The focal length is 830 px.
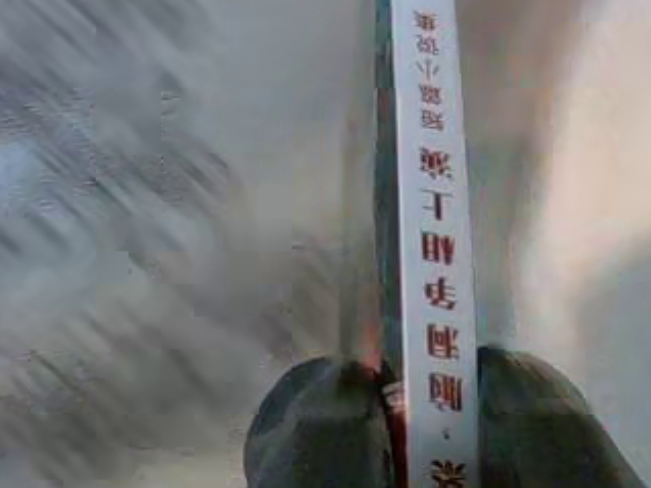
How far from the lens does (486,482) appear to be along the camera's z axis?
0.074 meters

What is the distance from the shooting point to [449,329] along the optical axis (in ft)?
0.270

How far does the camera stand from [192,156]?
0.361m

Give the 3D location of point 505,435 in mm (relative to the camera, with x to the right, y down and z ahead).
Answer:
(16, 17, 71)

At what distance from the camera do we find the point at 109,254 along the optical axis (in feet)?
1.107

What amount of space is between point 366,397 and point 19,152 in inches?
11.66

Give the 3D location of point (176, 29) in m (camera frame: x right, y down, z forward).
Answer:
(-0.065, -0.093, 0.376)

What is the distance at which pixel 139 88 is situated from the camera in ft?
1.190

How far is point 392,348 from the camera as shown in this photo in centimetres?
8.2

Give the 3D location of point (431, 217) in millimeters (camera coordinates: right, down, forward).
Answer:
(11, -3, 87)

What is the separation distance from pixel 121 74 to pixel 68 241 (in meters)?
0.078

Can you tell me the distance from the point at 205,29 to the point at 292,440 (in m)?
0.333

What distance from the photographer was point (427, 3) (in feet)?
0.324

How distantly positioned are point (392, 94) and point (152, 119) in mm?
282

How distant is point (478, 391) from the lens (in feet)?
0.262

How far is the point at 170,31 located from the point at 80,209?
0.299 ft

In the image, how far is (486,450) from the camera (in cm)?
7.5
